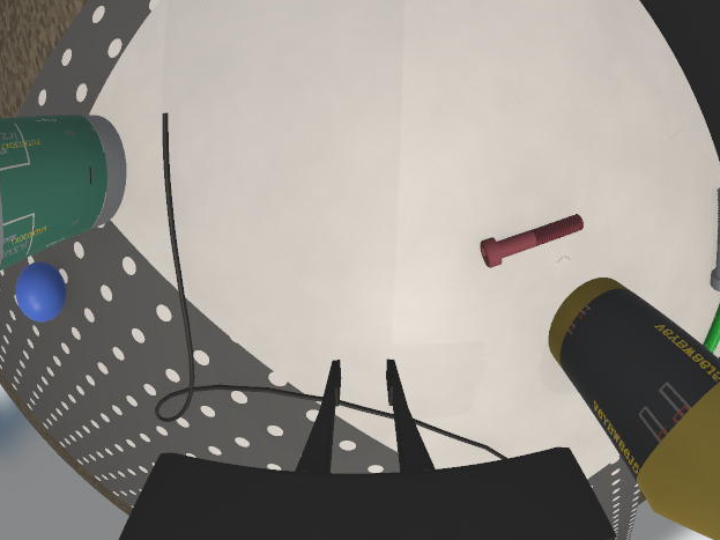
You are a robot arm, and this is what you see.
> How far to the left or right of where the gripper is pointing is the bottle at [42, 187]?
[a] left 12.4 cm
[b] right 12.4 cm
a
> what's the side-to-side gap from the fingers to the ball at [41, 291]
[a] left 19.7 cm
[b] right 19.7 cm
a
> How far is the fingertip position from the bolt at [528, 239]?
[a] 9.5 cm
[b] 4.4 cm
a
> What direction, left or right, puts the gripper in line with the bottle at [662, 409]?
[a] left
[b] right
b
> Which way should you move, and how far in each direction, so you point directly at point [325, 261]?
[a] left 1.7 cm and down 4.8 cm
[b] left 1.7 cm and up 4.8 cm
b
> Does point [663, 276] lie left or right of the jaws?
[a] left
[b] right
b
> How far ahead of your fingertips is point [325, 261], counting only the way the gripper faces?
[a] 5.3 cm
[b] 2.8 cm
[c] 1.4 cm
c
